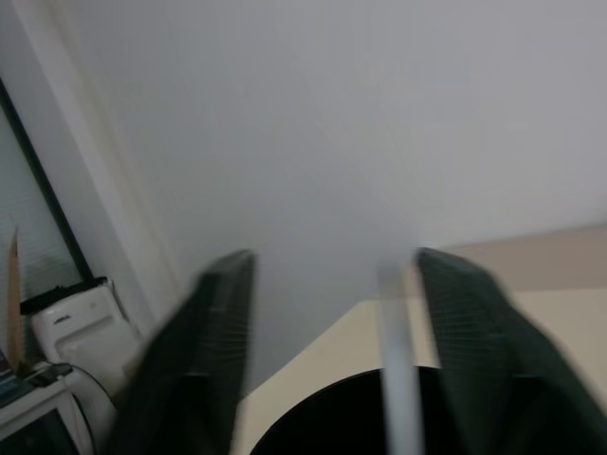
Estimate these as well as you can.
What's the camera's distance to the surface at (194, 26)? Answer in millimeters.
The surface at (194, 26) sits about 832 mm away.
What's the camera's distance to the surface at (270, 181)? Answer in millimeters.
The surface at (270, 181) sits about 853 mm away.
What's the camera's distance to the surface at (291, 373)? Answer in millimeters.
The surface at (291, 373) sits about 433 mm away.
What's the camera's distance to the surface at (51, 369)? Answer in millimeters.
The surface at (51, 369) sits about 1045 mm away.
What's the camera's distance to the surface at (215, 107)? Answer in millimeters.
The surface at (215, 107) sits about 875 mm away.
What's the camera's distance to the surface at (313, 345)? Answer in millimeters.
The surface at (313, 345) sits about 483 mm away.
